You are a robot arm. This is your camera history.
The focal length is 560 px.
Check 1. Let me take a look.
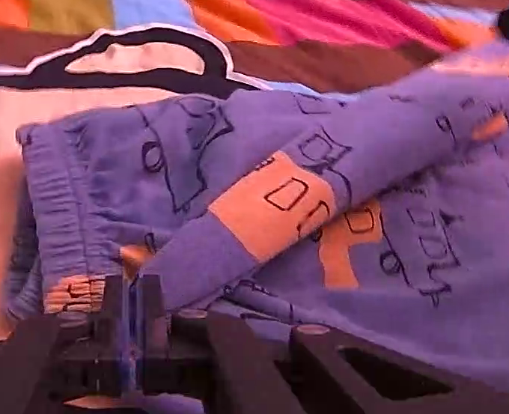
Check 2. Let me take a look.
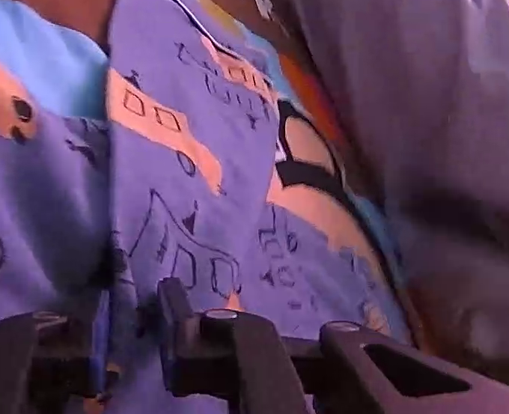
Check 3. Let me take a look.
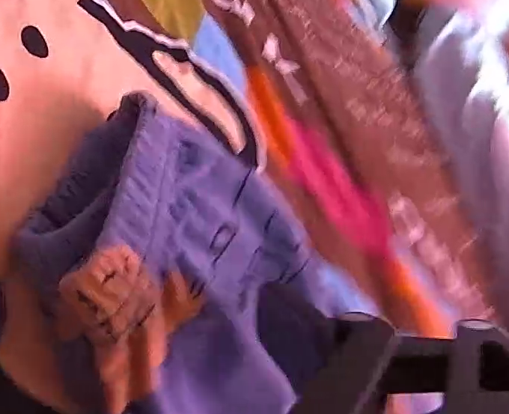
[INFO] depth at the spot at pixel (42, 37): 18.9 centimetres
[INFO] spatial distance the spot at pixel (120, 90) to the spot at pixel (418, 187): 60.0 centimetres
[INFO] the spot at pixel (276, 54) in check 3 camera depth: 51.7 centimetres
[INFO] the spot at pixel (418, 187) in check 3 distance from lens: 75.3 centimetres
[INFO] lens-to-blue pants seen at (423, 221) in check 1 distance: 24.6 centimetres
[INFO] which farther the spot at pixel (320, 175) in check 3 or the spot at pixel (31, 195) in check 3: the spot at pixel (320, 175) in check 3
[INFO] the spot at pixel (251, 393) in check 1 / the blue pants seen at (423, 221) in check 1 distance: 18.7 centimetres
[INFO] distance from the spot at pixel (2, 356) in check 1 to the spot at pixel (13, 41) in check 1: 28.5 centimetres
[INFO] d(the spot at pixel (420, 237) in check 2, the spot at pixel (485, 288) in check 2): 8.1 centimetres
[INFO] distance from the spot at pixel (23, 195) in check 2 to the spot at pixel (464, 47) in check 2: 43.1 centimetres
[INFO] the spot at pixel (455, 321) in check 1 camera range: 20.3 centimetres
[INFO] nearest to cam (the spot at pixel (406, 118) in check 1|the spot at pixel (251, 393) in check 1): the spot at pixel (251, 393) in check 1
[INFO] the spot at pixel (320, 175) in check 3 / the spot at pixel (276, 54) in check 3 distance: 14.3 centimetres
